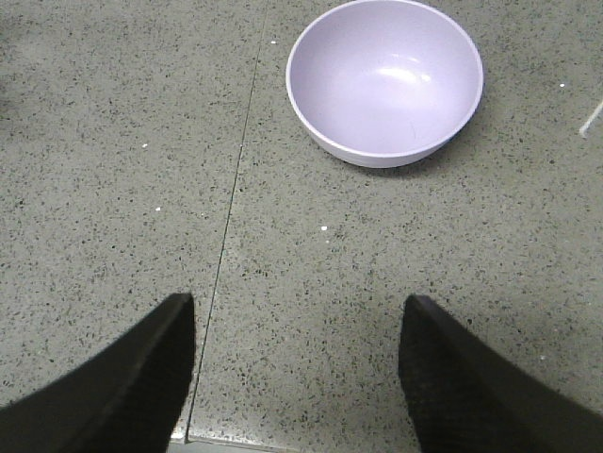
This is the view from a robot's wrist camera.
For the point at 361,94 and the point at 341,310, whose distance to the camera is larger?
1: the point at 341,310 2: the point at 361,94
2
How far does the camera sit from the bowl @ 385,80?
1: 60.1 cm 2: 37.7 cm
2
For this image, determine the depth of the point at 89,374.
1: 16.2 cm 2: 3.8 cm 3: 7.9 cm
3
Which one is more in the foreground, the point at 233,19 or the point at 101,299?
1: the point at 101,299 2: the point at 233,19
1
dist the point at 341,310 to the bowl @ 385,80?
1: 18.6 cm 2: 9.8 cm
1
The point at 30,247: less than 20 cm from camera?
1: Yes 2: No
2
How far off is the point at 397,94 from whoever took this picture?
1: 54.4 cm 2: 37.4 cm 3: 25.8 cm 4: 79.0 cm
2
